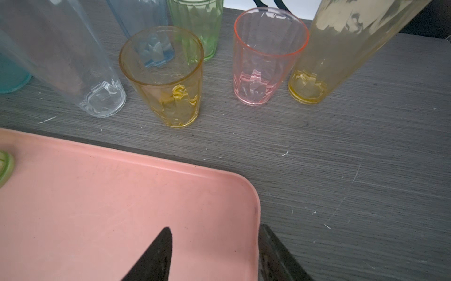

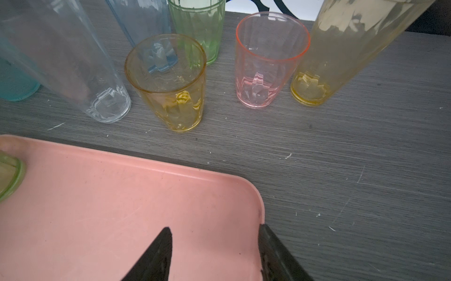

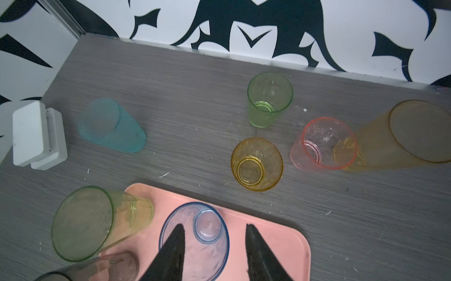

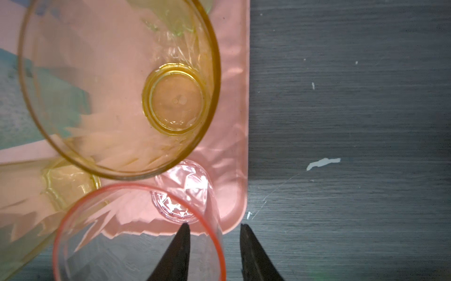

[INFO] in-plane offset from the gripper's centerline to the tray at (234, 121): 2 centimetres right, 3 centimetres up
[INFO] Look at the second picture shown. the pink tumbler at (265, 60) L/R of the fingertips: Right
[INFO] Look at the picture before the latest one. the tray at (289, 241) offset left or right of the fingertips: 14 centimetres right
